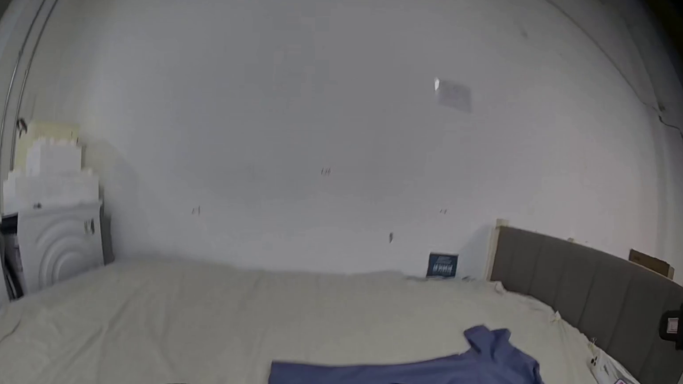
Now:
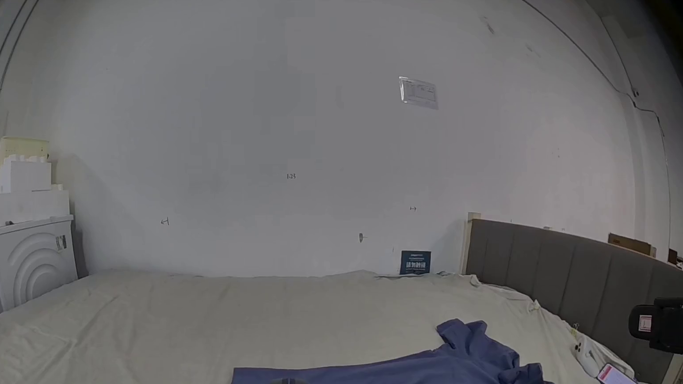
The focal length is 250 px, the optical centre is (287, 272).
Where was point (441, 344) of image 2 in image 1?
[468, 348]
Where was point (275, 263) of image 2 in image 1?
[305, 258]
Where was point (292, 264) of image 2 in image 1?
[321, 260]
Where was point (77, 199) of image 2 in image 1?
[106, 184]
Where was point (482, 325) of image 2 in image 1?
[506, 332]
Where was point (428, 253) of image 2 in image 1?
[455, 257]
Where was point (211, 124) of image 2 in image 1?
[246, 117]
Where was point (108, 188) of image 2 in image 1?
[138, 176]
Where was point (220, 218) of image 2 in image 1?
[252, 211]
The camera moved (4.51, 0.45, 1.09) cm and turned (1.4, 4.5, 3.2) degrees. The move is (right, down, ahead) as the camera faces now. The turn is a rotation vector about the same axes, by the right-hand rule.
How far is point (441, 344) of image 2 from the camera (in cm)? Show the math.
Match in image 1: (468, 348)
Lens distortion: too large to triangulate
Depth ≈ 51.4 cm
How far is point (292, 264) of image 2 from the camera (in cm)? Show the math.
Match in image 1: (321, 260)
Lens distortion: small
Corrected for the turn = (321, 260) rotated by (-1.4, -4.5, -3.2) degrees = (301, 265)
Disparity in x = 301 − 292 = 9 px, too small to triangulate
Depth ≈ 121.0 cm
